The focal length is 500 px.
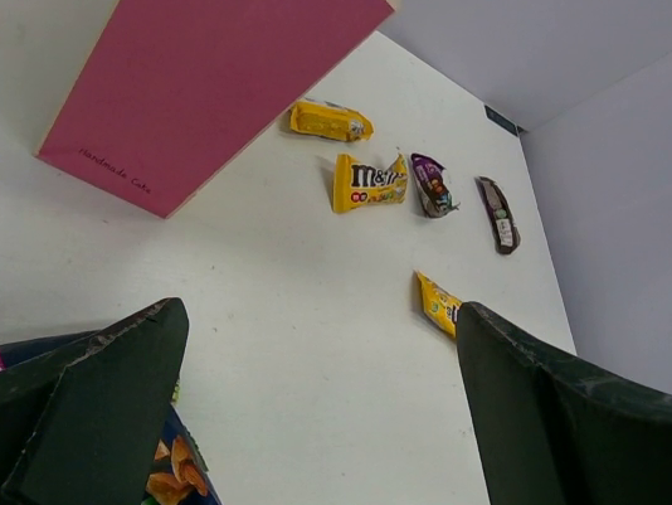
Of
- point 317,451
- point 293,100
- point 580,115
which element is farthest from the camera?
point 580,115

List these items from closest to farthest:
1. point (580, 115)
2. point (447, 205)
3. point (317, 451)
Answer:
point (317, 451)
point (447, 205)
point (580, 115)

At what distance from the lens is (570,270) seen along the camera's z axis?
36.28 inches

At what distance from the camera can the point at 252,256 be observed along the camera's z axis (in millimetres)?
465

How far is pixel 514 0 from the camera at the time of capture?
2.455 feet

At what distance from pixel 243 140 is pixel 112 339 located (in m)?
0.24

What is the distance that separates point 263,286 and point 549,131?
80.0cm

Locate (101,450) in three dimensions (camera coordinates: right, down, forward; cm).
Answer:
(-4.7, 3.9, 9.8)

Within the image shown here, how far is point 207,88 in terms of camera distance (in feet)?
0.97

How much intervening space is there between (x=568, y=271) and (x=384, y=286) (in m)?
0.52

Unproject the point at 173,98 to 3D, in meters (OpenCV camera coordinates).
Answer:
(-0.101, -0.095, 0.305)

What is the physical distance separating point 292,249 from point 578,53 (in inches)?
26.68

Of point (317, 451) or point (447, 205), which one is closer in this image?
point (317, 451)

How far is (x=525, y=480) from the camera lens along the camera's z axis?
0.09 metres

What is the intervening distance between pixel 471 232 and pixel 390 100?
229 mm

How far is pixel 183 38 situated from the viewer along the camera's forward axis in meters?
0.27

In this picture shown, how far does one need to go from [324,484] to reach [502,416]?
365mm

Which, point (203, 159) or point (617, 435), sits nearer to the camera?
point (617, 435)

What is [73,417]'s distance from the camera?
0.287 ft

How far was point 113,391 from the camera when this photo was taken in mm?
103

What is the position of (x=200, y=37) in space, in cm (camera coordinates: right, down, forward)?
(-7.3, -11.7, 26.7)

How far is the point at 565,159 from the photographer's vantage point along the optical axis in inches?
38.35
